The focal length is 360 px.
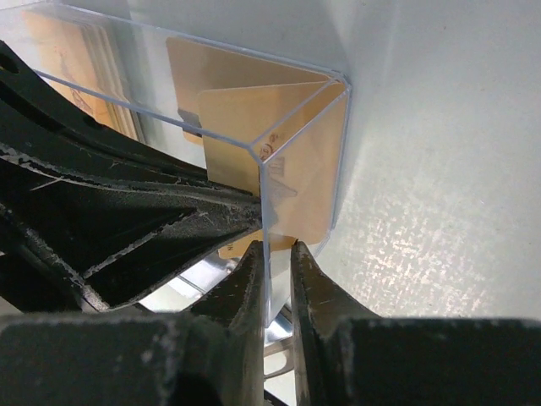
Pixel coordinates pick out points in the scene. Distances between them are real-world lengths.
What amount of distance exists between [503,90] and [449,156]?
0.095 feet

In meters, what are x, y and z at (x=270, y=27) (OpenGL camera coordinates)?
(0.000, 0.069, -0.143)

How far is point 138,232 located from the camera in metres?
0.144

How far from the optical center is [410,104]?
0.421 feet

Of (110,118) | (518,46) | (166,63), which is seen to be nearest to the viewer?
(518,46)

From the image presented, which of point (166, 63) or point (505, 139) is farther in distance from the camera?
point (166, 63)

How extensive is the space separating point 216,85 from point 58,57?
0.116m

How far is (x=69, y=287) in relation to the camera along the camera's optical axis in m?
0.137

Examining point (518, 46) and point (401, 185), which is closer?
point (518, 46)

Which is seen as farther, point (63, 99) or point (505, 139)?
point (63, 99)

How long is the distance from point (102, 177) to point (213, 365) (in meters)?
0.099

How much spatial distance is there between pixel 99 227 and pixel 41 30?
0.154 meters

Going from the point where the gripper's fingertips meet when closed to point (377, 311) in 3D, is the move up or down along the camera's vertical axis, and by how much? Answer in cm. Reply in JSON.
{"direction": "down", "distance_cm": 4.5}

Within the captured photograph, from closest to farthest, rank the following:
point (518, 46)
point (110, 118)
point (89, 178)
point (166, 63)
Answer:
point (518, 46) → point (89, 178) → point (166, 63) → point (110, 118)

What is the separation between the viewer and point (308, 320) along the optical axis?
69 mm

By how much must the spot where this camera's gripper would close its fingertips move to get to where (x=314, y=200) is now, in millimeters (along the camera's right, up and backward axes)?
(17, 19, -22)

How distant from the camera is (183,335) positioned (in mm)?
34

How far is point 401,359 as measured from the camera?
32mm

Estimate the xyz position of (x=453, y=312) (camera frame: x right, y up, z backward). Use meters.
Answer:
(0.089, -0.053, -0.173)

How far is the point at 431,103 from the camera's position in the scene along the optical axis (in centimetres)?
12.4

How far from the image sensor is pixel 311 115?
0.472 feet

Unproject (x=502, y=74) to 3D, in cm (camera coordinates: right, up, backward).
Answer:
(7.0, 3.9, -10.7)

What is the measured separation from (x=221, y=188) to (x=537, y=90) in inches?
4.42

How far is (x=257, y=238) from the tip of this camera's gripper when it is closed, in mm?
21

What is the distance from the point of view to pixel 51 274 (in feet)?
0.437

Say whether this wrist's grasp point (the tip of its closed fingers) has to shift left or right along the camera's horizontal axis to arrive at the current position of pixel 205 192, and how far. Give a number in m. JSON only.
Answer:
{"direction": "left", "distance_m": 0.029}

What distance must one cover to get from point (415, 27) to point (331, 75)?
0.111 feet
